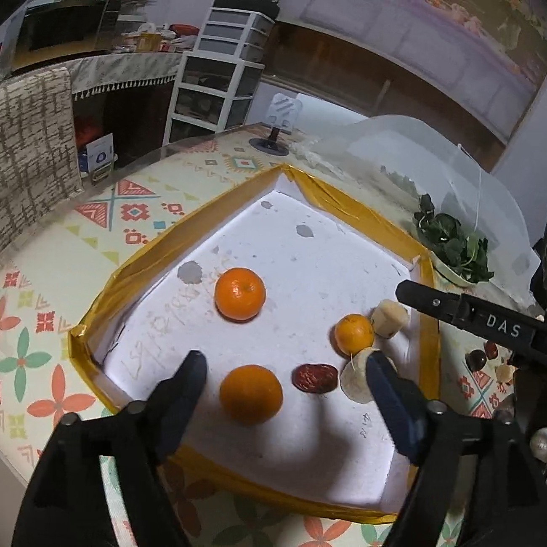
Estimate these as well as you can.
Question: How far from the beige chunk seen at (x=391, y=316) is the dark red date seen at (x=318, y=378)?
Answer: 9.5 cm

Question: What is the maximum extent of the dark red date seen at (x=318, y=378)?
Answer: 3.2 cm

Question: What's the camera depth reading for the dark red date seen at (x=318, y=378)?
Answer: 16.4 cm

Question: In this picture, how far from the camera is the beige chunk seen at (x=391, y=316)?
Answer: 21.6 cm

